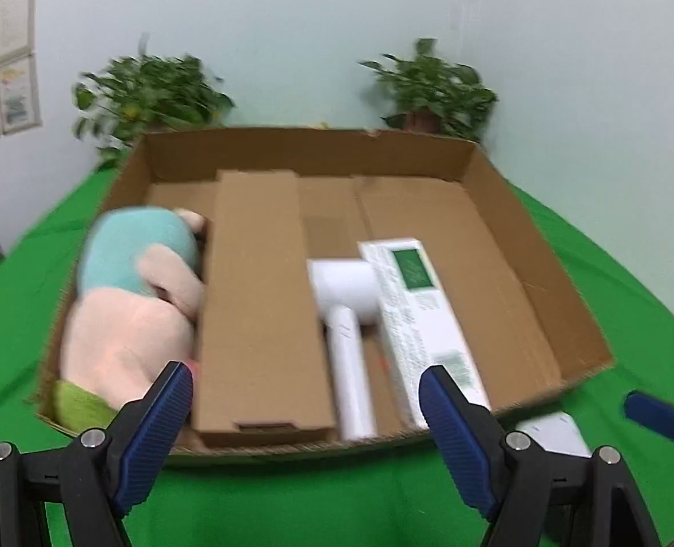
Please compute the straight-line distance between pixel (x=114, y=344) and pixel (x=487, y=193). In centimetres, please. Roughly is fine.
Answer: 48 cm
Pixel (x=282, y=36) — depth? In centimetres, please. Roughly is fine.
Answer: 103 cm
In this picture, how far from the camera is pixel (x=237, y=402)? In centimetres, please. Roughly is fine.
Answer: 19 cm
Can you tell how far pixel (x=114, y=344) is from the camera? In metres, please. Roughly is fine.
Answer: 0.18 m
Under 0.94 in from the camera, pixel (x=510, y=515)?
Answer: No
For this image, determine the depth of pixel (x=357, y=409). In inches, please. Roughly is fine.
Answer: 9 in
